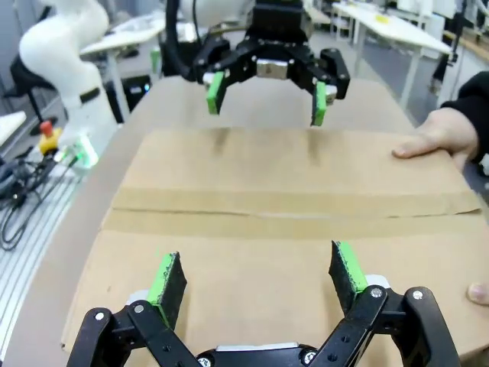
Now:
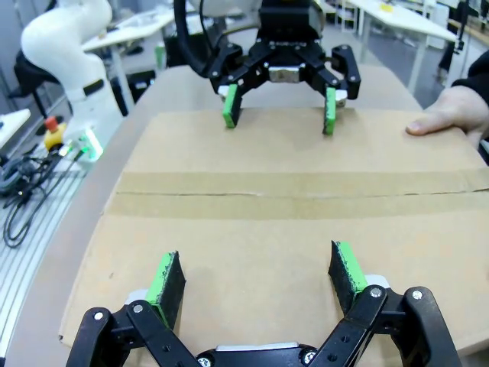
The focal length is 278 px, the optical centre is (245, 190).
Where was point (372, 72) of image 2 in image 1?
[363, 85]
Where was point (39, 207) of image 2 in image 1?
[34, 211]
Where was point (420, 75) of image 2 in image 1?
[413, 85]
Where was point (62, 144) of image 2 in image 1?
[57, 149]
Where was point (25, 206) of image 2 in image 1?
[20, 209]
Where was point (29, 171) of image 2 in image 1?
[24, 175]
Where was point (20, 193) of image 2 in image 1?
[15, 196]
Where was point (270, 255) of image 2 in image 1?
[254, 273]
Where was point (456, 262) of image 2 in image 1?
[428, 282]
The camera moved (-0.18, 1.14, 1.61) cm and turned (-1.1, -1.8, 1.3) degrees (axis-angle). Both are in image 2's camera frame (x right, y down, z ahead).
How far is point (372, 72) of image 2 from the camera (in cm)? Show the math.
Same point in image 1: (363, 85)
Lens distortion: too large to triangulate
Depth ≈ 60.7 cm
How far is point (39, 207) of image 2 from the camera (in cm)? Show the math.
Same point in image 1: (34, 211)
Lens distortion: too large to triangulate
Depth ≈ 51.9 cm
